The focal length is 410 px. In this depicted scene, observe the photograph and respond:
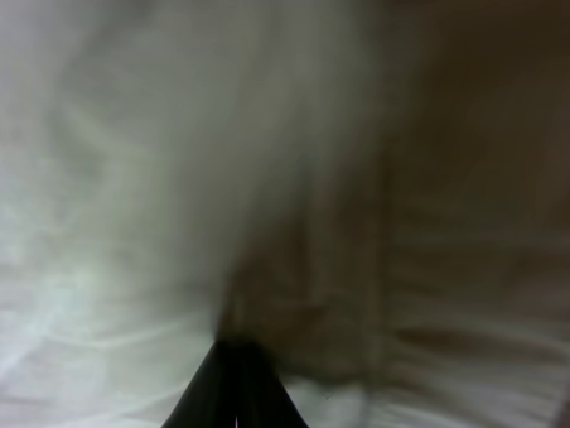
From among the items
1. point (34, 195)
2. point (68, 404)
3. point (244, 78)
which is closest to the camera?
point (244, 78)

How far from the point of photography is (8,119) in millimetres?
77

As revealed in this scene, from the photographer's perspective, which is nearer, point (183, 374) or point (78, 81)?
point (78, 81)

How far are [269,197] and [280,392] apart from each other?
0.033 m

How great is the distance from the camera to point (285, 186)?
0.071 metres

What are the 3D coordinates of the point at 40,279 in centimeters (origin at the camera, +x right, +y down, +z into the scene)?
(-6.1, 1.7, 9.6)

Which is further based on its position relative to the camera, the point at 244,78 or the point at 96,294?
the point at 96,294

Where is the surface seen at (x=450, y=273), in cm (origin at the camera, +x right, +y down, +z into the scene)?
(2.7, 1.0, 7.2)

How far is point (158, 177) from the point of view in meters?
0.075

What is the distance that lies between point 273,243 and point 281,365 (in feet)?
0.107

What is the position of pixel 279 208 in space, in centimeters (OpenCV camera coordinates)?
(-0.1, -0.1, 7.3)

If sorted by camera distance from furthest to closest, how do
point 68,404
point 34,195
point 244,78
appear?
point 68,404
point 34,195
point 244,78

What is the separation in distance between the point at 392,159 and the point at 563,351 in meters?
0.045

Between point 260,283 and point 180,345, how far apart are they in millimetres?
30

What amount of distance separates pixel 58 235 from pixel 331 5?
7.4cm

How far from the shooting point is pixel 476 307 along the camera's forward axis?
7.4 centimetres

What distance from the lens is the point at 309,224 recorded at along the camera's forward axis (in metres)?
0.073

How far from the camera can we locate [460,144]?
0.200 ft

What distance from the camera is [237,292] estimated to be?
3.33 inches

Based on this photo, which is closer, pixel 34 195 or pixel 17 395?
pixel 34 195

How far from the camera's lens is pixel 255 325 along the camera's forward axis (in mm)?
88

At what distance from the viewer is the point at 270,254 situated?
0.078m

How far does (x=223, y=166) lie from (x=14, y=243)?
0.061 metres
